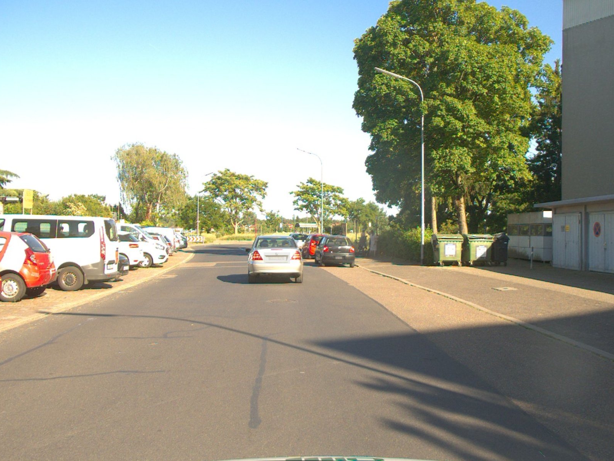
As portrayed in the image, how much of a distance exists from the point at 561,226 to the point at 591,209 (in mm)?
2531

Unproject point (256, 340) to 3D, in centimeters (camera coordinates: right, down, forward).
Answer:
(-72, 150, 889)

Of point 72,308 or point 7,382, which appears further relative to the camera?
point 72,308

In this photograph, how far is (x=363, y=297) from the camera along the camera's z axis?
15.2m

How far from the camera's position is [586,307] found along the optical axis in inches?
517

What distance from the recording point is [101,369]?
6.94m

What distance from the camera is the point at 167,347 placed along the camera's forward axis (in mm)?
8348

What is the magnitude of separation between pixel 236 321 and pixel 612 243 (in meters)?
18.3

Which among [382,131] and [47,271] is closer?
[47,271]

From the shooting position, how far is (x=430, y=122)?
30.1m

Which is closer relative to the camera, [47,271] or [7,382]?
[7,382]

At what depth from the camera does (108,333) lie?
9515 mm

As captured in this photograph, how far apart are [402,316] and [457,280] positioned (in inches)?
376

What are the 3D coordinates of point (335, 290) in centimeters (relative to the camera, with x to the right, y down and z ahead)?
(78, 155, 1680)

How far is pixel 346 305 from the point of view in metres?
13.3

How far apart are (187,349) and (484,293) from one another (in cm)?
1041

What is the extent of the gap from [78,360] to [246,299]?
7.03m

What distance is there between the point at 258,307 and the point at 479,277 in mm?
11226

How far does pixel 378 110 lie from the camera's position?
1324 inches

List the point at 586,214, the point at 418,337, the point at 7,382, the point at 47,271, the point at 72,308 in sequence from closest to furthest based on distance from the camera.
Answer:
the point at 7,382, the point at 418,337, the point at 72,308, the point at 47,271, the point at 586,214

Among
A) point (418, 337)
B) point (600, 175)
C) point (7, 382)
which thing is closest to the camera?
point (7, 382)

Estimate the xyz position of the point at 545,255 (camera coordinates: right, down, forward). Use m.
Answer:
(11.34, 1.13, 29.48)

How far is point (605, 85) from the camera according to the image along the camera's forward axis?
37673 mm
